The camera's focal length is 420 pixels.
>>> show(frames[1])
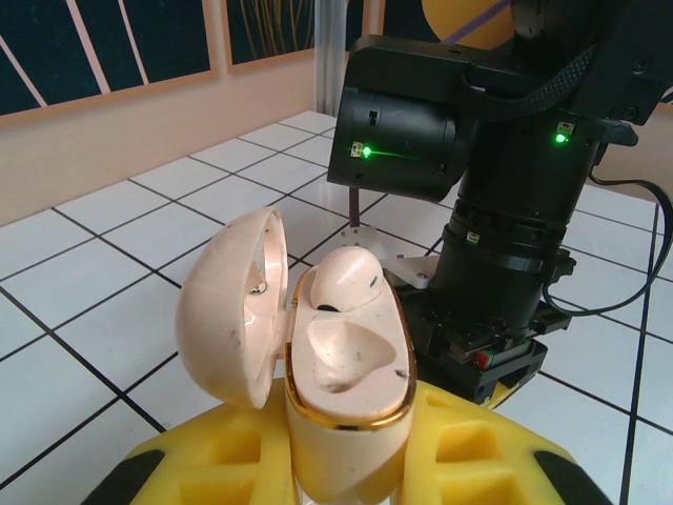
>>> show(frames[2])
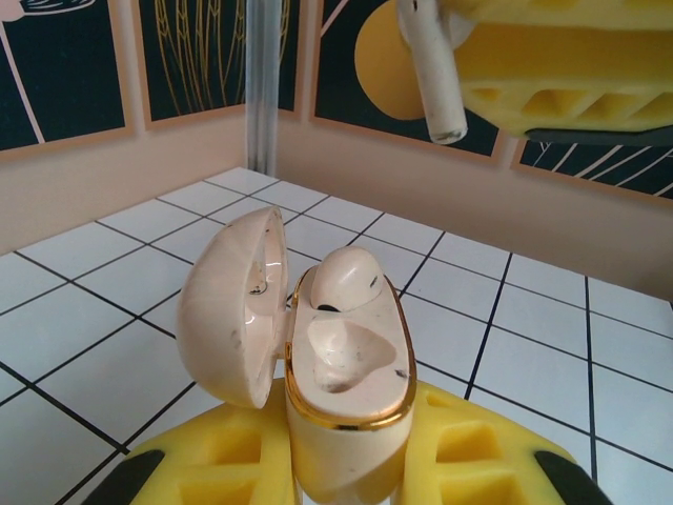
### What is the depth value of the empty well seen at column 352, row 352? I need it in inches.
approx. 3.0 inches

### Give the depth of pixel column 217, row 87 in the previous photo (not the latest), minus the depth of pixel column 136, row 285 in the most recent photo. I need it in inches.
7.5 inches

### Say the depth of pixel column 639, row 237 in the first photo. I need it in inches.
approx. 19.0 inches

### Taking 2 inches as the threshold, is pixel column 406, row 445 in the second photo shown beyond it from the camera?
yes

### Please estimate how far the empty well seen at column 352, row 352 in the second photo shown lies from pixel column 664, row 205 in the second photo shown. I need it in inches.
approx. 25.5 inches

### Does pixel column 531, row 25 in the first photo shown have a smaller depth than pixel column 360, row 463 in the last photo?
no

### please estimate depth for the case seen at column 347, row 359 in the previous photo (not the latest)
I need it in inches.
approx. 3.0 inches

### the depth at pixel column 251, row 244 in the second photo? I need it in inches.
approx. 2.9 inches

